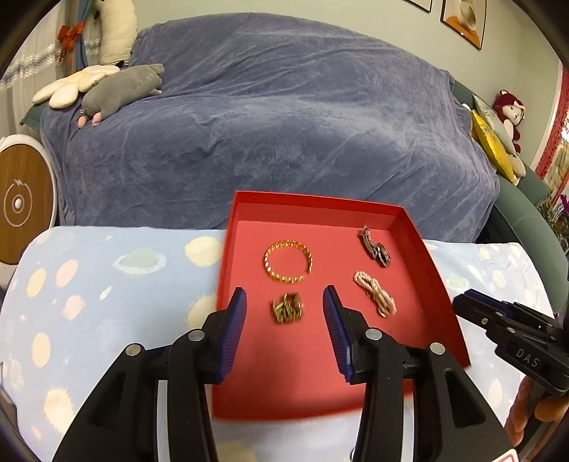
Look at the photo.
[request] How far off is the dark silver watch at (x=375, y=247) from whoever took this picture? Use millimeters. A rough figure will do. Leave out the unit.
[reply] 280
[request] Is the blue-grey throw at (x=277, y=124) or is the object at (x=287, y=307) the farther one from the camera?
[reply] blue-grey throw
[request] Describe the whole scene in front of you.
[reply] My gripper is reaching over a table covered with a pale blue spotted cloth, where a red tray holds a few small accessories. Behind the table is a green sofa draped in a blue-grey throw, with soft toys at both ends. On the right, a hand is holding another black gripper.
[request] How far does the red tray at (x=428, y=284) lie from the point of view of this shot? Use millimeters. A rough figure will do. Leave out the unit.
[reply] 231
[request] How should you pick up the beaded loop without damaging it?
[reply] Pinch one side of it gently from above and lift slowly, so the beads aren't crushed and the loop isn't stretched.
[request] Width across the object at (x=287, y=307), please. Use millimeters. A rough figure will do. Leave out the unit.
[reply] 30
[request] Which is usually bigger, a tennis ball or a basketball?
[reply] A basketball.
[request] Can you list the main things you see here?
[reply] I see a table with a spotted cloth, a shallow tray holding some small jewellery-like items, a sofa covered with a throw, several soft toys, some cushions and part of another gripper.
